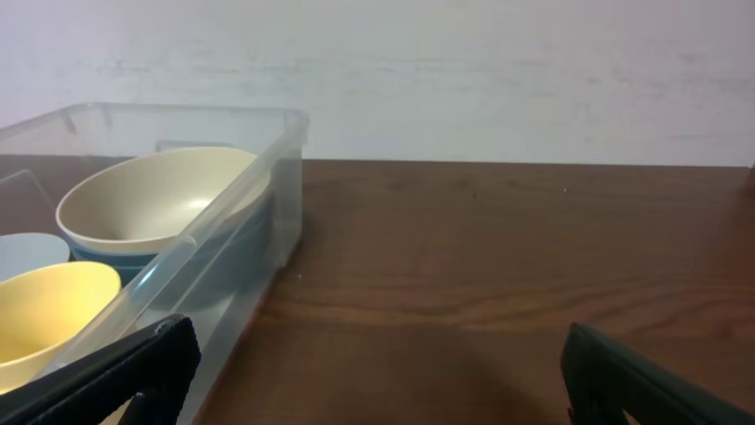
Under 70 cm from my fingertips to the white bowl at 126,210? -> yes
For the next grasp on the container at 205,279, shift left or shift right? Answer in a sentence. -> The side of the gripper that the container at 205,279 is on is the left.
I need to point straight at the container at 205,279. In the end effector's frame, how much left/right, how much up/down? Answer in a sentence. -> Aligning the claw with the container at 205,279 in gripper coordinates takes 0.106 m to the left and 0.067 m down.
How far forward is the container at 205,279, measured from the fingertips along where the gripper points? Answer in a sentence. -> The fingertips would come level with the container at 205,279 after a forward move of 0.127 m.
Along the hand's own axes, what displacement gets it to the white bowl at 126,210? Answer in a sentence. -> Measured from the fingertips in the gripper's frame, the white bowl at 126,210 lies 0.234 m to the left, 0.077 m down and 0.251 m forward.
